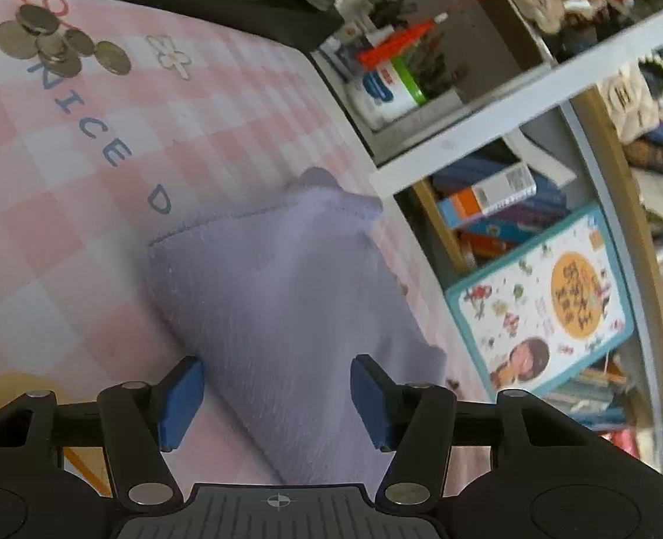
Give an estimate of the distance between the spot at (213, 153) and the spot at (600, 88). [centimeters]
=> 52.9 cm
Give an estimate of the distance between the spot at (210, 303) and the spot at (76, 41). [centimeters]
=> 15.1 cm
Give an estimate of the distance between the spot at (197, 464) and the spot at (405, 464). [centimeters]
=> 10.4 cm
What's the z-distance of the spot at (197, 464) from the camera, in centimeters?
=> 14.4 cm
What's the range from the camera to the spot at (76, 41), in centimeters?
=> 16.9 cm
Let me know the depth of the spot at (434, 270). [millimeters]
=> 625 mm
